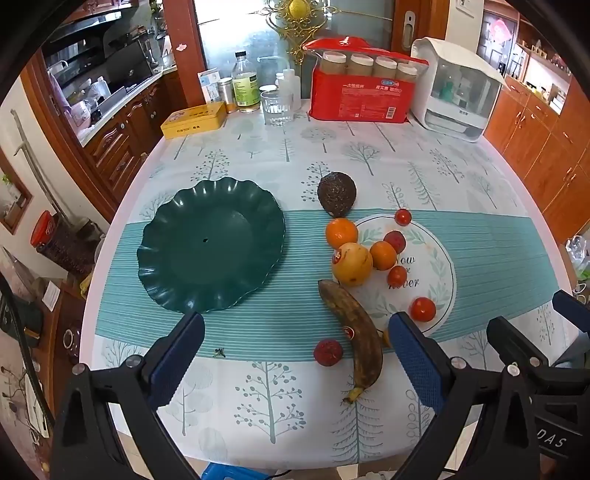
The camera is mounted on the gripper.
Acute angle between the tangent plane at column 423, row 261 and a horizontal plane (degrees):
0
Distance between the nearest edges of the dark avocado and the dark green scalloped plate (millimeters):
59
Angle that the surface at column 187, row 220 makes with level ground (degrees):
4
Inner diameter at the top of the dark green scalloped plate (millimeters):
224
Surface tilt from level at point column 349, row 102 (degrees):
82
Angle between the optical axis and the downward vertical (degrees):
33
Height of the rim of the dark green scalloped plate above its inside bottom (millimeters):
18
